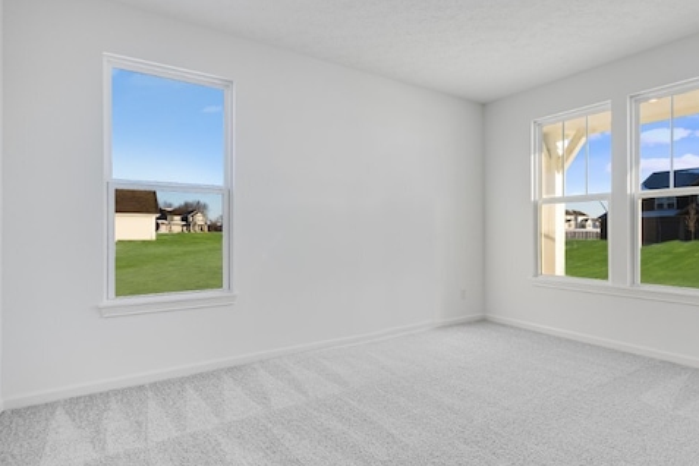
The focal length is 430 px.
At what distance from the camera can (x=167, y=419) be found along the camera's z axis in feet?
8.87

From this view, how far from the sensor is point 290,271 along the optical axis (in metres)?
4.00

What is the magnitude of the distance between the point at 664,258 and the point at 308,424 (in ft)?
11.0

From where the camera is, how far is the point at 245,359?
375 centimetres

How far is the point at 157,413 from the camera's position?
279 centimetres

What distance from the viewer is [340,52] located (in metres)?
3.94

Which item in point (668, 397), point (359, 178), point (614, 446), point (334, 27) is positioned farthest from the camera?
point (359, 178)

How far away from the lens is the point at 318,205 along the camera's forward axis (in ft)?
13.6

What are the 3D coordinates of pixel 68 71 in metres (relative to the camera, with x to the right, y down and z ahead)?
(-1.86, -1.09, 3.11)

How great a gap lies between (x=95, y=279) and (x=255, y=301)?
117 cm

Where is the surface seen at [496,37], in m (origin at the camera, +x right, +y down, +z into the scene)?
(1.22, -1.62, 3.48)

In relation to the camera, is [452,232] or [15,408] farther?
[452,232]

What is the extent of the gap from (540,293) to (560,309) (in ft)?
0.96

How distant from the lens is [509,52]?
374 cm

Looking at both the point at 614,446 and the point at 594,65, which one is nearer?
the point at 614,446

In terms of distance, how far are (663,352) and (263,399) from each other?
329cm

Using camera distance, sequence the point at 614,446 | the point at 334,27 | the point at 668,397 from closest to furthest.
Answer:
the point at 614,446 → the point at 668,397 → the point at 334,27

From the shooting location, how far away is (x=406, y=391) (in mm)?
3016

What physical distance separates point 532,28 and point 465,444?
304 cm

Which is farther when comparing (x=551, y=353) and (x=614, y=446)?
(x=551, y=353)

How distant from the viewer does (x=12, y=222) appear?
294 cm

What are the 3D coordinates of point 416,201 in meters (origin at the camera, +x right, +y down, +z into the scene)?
(0.77, -0.35, 4.81)

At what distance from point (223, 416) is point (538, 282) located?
3454mm
